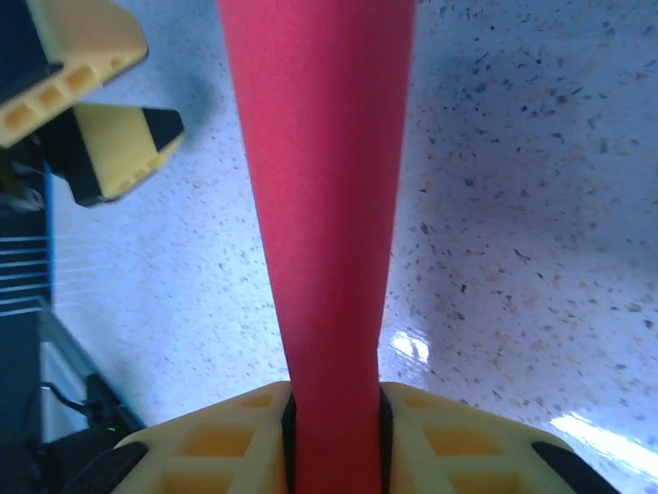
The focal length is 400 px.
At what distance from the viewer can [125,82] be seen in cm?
34.8

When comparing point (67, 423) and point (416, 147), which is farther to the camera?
point (67, 423)

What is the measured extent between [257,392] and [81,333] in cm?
50.5

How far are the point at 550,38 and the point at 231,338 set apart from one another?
238 mm

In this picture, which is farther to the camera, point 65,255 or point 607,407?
point 65,255

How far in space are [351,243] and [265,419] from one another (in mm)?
35

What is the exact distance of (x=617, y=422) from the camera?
13.1cm

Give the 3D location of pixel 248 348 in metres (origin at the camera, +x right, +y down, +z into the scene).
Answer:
(-0.054, 0.063, 0.263)

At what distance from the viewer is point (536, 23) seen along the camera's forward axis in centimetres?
13.6

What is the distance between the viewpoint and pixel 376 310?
72 millimetres

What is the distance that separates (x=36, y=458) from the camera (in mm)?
340

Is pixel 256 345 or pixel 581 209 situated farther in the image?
pixel 256 345

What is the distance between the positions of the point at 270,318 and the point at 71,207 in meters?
0.366

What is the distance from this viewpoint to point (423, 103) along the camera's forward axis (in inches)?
6.56

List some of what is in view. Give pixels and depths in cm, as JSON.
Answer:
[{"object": "sheet", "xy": [324, 185], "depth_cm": 6.0}]

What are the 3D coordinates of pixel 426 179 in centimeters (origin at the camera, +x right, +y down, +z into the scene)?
(4.0, -3.0, 16.9)

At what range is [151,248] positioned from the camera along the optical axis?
342 mm

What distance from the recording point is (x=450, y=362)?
16.9 cm
